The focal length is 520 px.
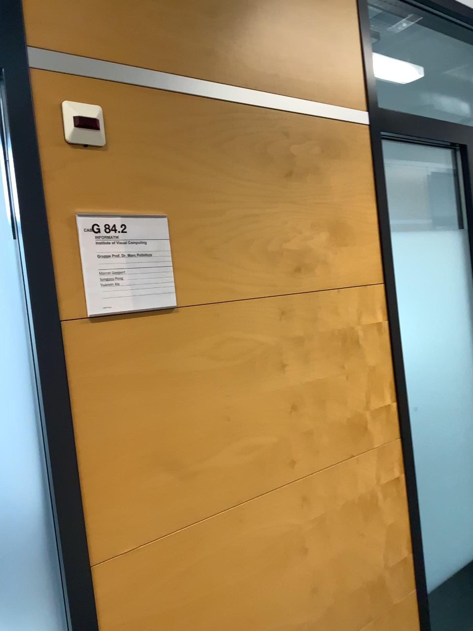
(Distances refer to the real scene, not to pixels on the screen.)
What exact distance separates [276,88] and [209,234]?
48 cm

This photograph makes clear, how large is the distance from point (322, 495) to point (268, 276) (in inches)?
25.1

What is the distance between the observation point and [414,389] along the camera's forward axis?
1862mm

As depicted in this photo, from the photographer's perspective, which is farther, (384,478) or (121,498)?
(384,478)

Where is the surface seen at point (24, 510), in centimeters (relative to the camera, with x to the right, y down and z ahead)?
(-41, 39, 101)

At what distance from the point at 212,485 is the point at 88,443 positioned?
1.12ft

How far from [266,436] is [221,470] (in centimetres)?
16

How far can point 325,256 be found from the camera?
1529 mm

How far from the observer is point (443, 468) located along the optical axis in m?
1.88

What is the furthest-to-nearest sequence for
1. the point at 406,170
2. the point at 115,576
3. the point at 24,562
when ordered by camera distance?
the point at 406,170, the point at 115,576, the point at 24,562

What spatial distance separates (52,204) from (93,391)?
387 millimetres

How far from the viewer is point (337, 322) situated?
1.55 m

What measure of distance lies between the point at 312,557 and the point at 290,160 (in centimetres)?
110

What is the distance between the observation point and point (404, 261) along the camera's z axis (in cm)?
186

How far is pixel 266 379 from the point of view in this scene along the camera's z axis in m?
1.37

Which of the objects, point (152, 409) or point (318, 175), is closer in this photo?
point (152, 409)

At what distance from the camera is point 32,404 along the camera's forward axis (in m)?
1.02

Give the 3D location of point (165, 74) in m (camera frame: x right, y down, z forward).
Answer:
(-0.16, -0.55, 1.22)

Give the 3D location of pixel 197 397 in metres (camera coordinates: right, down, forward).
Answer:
(-0.09, 0.21, 1.24)

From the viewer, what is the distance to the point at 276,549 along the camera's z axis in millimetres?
1361

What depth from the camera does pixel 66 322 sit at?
1.05 meters

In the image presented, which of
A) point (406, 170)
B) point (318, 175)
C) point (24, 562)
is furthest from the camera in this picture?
point (406, 170)

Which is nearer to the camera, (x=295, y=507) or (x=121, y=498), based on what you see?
(x=121, y=498)
